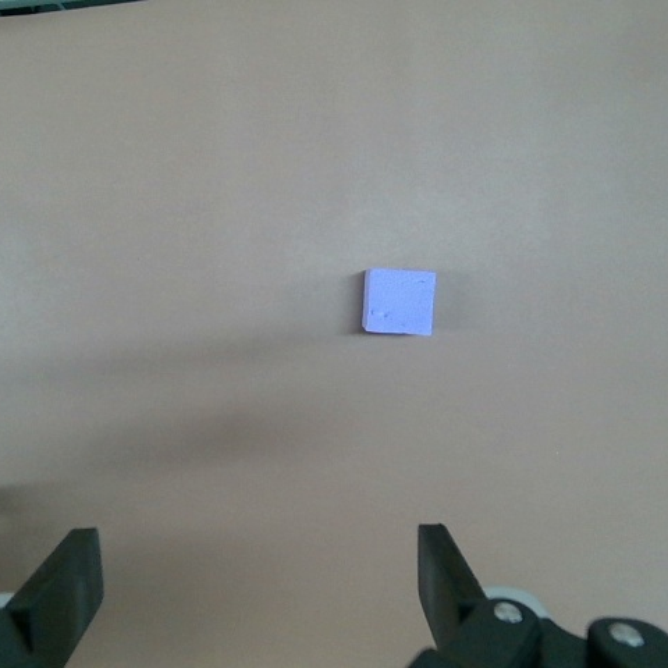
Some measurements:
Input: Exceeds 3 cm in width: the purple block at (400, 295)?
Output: Yes
